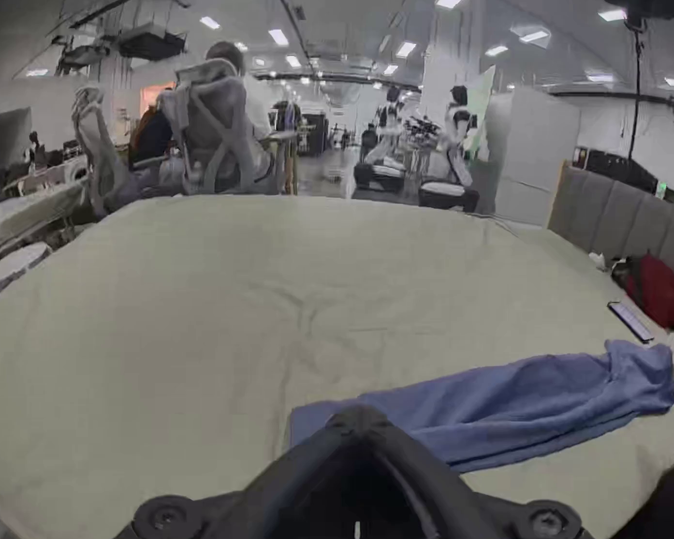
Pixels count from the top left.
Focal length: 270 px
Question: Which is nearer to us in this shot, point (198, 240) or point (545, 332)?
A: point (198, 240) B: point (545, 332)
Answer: B

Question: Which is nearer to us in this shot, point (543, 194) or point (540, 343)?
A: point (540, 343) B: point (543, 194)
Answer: A

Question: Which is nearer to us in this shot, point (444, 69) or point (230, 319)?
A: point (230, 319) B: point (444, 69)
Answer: A

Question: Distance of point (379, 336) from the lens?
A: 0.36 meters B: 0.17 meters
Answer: A

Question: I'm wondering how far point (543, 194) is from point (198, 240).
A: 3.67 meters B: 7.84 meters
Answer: A

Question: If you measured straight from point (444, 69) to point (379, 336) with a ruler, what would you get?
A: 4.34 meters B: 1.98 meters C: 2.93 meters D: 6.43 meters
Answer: D

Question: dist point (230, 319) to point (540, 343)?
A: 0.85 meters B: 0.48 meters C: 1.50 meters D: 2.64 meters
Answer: B

